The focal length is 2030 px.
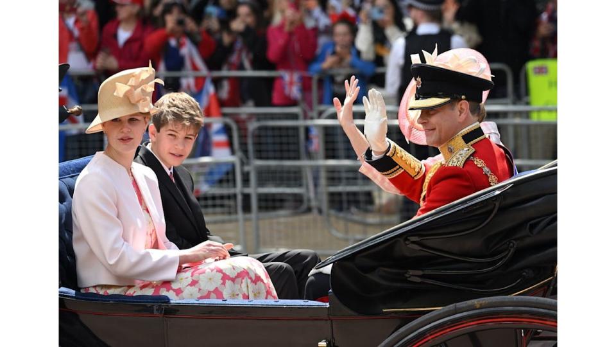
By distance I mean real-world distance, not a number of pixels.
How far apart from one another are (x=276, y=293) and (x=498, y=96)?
1044 cm

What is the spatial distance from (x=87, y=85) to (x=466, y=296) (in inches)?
480

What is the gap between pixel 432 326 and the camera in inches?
227

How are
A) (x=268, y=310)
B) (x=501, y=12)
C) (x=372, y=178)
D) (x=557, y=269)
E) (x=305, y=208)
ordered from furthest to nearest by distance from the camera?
(x=501, y=12)
(x=305, y=208)
(x=372, y=178)
(x=268, y=310)
(x=557, y=269)

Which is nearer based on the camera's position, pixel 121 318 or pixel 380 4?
pixel 121 318

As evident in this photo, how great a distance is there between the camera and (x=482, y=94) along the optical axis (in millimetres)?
7035

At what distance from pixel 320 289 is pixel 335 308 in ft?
3.45

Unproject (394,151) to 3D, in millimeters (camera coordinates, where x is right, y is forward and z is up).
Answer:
(318, 7426, 81)

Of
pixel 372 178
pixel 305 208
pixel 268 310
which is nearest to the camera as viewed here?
pixel 268 310

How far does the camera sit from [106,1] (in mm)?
18609

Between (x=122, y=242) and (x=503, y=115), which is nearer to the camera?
(x=122, y=242)

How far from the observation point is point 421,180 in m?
7.59

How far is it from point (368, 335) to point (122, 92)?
4.28ft

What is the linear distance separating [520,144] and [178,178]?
23.0ft

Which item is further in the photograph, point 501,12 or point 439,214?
point 501,12

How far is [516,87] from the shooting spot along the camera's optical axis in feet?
61.2

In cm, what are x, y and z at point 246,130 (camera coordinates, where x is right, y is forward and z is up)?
(-53, 1767, 37)

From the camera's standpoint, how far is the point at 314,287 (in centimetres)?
736

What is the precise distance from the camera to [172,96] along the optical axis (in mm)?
7996

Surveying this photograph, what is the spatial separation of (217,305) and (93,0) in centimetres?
1231

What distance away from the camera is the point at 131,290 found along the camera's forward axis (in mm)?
7051

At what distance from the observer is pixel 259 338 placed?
652 centimetres

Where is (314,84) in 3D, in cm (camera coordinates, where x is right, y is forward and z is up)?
(6, 1822, 80)
